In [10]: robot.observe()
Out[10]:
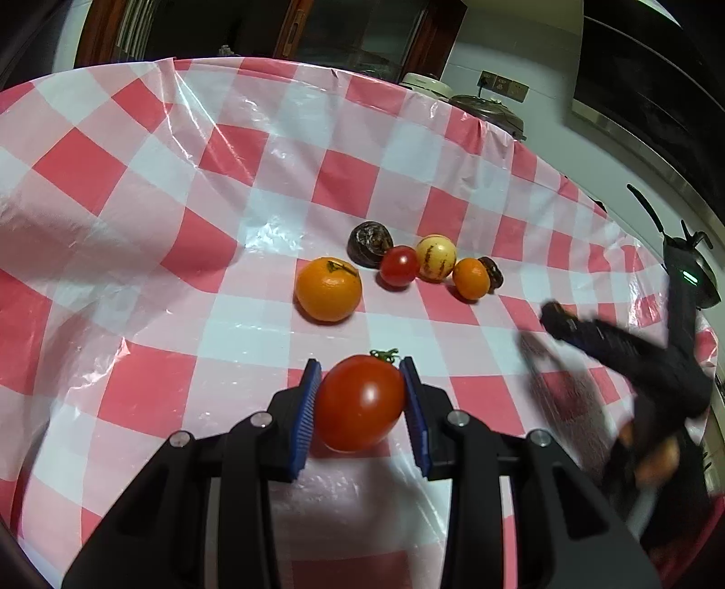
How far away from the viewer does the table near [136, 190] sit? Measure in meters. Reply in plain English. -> The camera sees the table near [136, 190] at a depth of 0.121 metres.
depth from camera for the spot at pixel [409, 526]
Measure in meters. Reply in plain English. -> The distance from the camera to the spot at pixel [409, 526] comes out to 0.102 metres.
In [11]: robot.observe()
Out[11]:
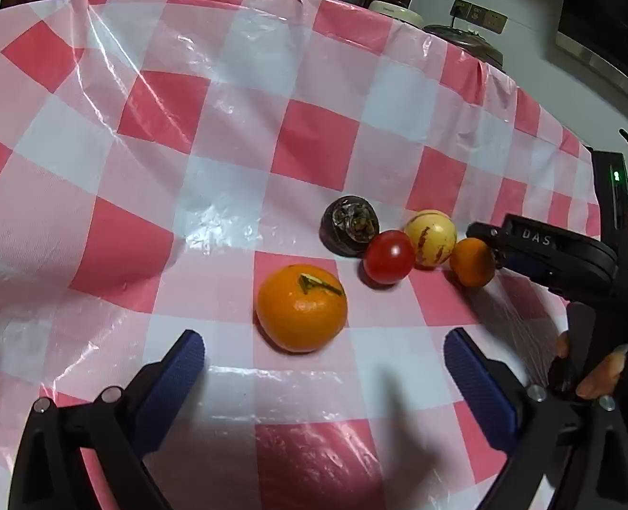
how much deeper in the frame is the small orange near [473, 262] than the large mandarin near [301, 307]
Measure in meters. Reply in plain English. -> With the large mandarin near [301, 307] set to zero depth, the small orange near [473, 262] sits at 0.069 metres.
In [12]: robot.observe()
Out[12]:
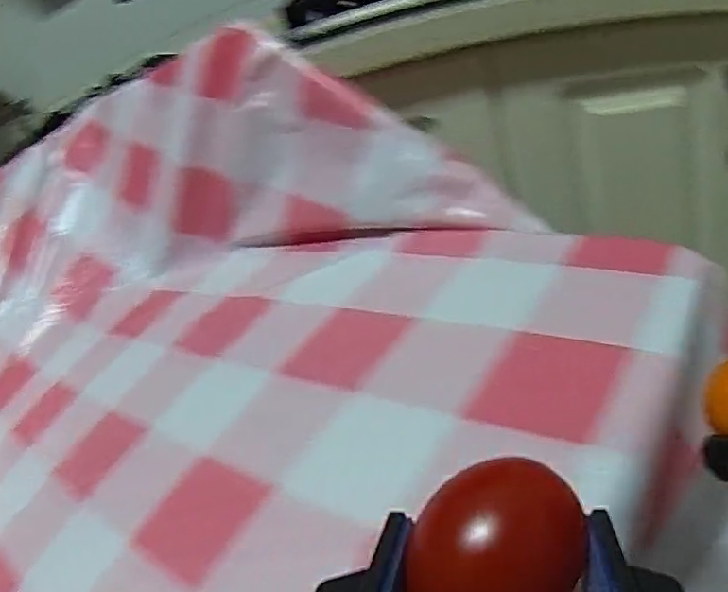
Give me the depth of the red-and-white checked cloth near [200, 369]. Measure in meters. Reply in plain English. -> From the lens, the red-and-white checked cloth near [200, 369] is about 0.327 metres away.
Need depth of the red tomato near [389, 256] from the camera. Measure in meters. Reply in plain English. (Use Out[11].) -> The red tomato near [389, 256] appears at a camera distance of 0.180 metres.
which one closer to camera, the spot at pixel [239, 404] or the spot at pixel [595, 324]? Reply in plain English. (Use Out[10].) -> When the spot at pixel [239, 404] and the spot at pixel [595, 324] are compared by distance to the camera, the closer is the spot at pixel [239, 404].
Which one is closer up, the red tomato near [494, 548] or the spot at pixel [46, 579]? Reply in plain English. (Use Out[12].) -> Comparing the red tomato near [494, 548] and the spot at pixel [46, 579], the smaller distance from the camera belongs to the red tomato near [494, 548].
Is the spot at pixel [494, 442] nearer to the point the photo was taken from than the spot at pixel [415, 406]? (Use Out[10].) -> Yes
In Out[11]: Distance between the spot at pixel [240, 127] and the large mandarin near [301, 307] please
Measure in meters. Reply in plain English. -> Measured point to point, the spot at pixel [240, 127] and the large mandarin near [301, 307] are 0.126 metres apart.
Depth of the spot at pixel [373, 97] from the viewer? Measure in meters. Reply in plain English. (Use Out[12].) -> Measured from the camera, the spot at pixel [373, 97] is 0.568 metres away.
